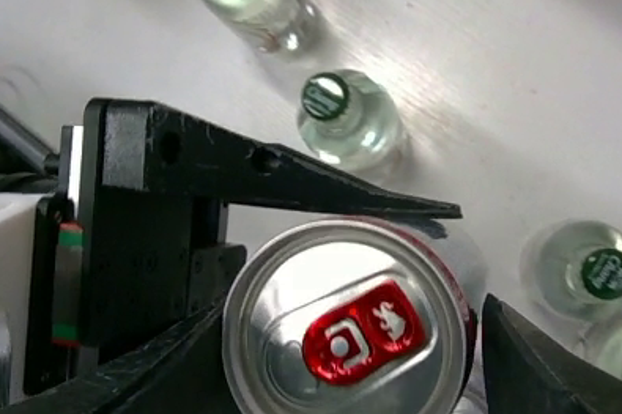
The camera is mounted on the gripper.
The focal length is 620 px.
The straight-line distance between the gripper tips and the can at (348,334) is 2 cm.
